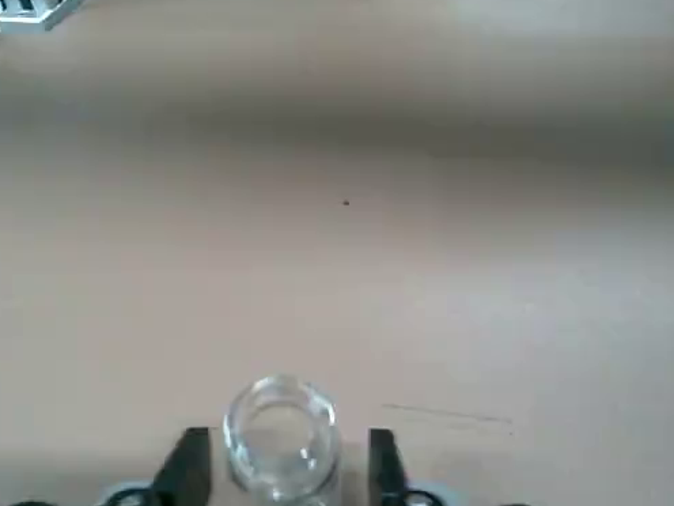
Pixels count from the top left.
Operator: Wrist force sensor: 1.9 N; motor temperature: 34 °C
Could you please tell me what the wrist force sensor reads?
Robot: 1.9 N
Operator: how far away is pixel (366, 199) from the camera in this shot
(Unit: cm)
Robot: 27.7 cm.
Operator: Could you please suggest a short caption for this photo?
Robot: Clear glass container between gripper jaws
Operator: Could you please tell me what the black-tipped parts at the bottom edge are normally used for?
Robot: They are normally used for gripping and holding objects.
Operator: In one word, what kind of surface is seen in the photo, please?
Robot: Tabletop
